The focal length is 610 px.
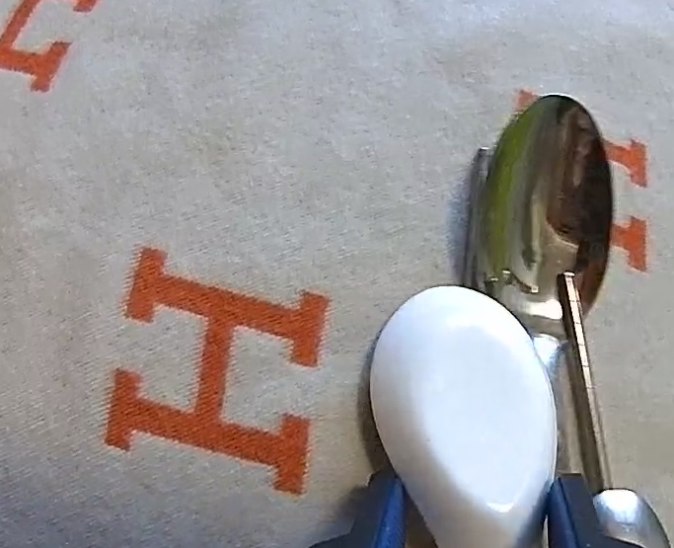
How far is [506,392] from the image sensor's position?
0.120 m

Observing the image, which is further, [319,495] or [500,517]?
[319,495]

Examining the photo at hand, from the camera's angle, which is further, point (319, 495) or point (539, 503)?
point (319, 495)

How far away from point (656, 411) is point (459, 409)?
0.068 meters

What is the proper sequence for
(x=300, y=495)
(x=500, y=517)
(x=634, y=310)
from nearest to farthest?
(x=500, y=517) < (x=300, y=495) < (x=634, y=310)

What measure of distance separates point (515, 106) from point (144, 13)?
0.365 feet

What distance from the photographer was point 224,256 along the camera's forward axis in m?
0.141

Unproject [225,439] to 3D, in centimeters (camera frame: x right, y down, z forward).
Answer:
(-2.5, 3.5, 12.8)

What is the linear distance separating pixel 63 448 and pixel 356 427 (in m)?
0.067

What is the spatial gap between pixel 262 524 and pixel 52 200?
0.298ft

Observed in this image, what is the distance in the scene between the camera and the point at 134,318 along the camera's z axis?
0.437 feet

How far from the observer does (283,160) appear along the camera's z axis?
0.150 metres

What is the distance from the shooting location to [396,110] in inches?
6.29

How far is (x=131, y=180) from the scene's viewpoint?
5.62 inches

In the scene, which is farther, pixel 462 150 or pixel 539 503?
pixel 462 150

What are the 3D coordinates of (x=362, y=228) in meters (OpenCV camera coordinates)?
(0.006, -0.011, 0.148)

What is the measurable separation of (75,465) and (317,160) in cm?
9.2

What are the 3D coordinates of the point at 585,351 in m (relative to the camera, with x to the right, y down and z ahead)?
(0.062, 0.019, 0.142)

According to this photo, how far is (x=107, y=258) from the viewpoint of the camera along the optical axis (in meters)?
0.136

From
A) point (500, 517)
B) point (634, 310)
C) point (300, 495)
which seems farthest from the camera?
point (634, 310)

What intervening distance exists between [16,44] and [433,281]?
0.451ft

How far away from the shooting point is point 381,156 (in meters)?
0.155

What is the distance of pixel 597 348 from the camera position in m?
0.148
